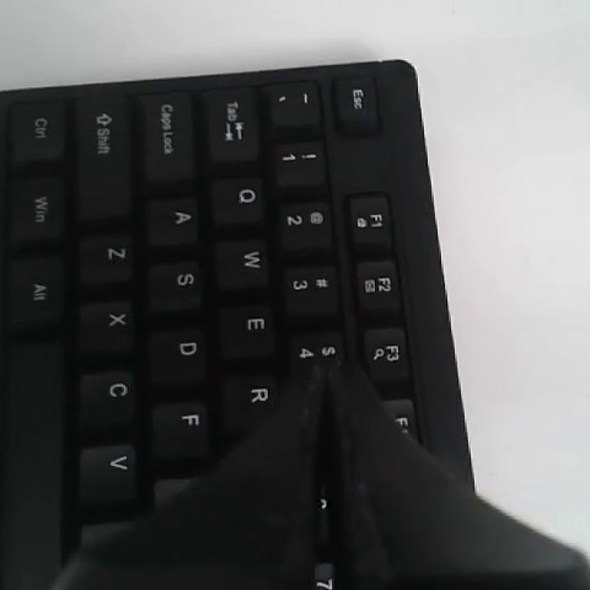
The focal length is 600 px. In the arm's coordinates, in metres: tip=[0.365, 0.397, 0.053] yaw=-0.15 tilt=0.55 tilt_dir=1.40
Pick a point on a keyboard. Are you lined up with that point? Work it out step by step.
Keyboard: pixel (172, 242)
Going straight down, the gripper lands at: (317, 426)
Error right in the image ≈ -0.042 m
Error up in the image ≈ 0.050 m
Image right, in the arm's axes = (cos(yaw), sin(yaw)) = (cos(-0.15), sin(-0.15)) = (0.989, -0.149)
Image up, in the arm's axes = (-sin(yaw), cos(yaw)) = (0.149, 0.989)
Move = error right × image right + error up × image up = -0.042 × (0.989, -0.149) + 0.050 × (0.149, 0.989) = (-0.034, 0.056) m
Goal = tip + move = (0.365, 0.397) + (-0.034, 0.056) = (0.331, 0.453) m
Distance to move = √((-0.034)² + 0.056²) = 0.066 m
Lined up (within 0.02 m)? 0.066 ≥ 0.02, so no
